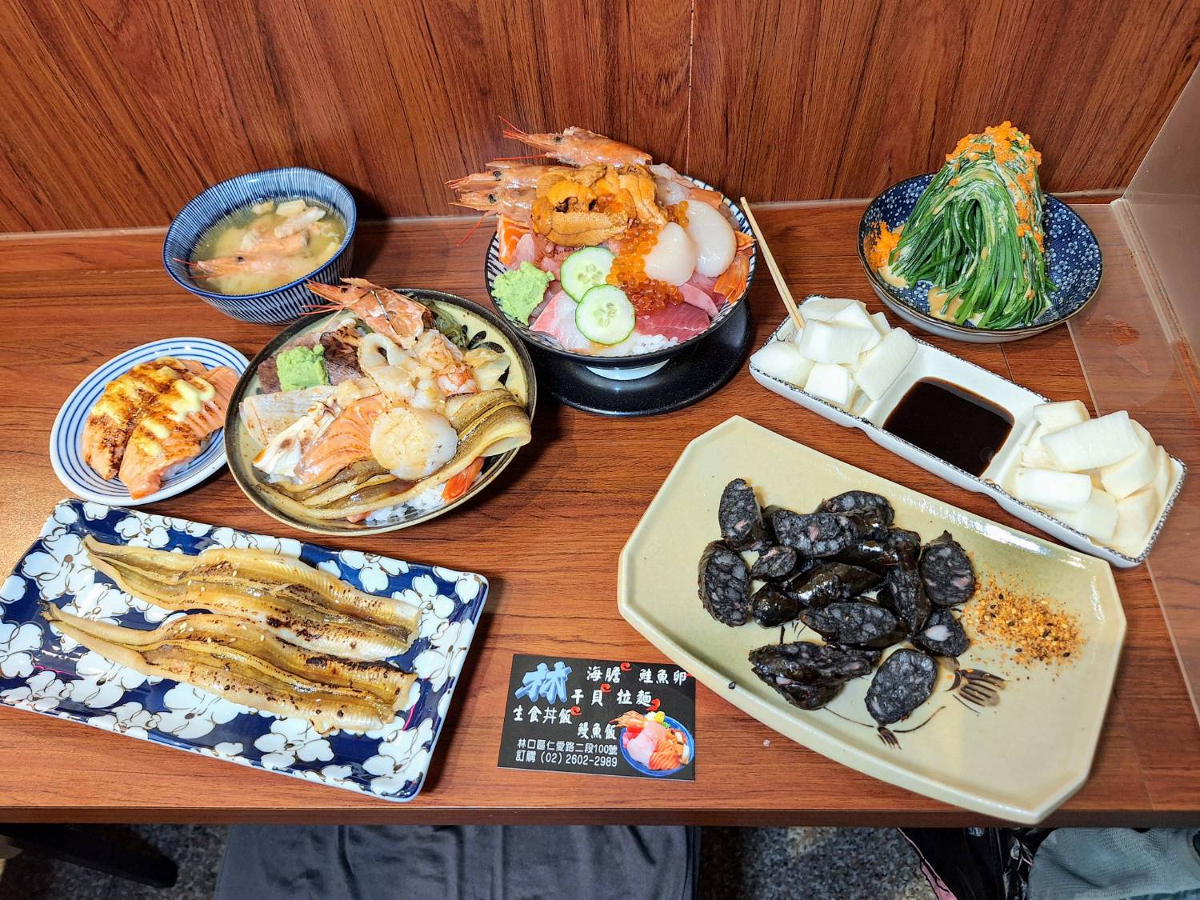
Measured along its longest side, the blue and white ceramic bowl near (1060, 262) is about 5.9 inches.
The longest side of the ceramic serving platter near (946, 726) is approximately 9.9 inches.
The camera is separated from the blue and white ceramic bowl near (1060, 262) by 23.9 inches.
